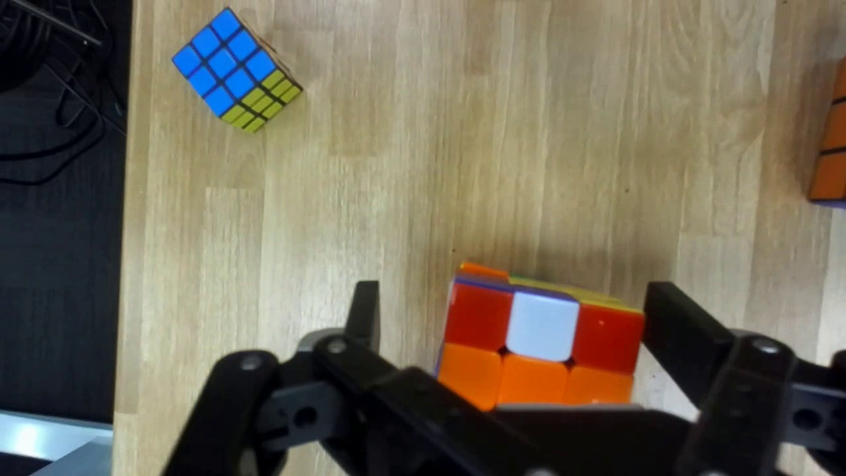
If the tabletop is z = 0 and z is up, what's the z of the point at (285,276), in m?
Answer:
It's 0.000 meters up.
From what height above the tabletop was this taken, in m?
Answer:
It's 0.190 meters up.
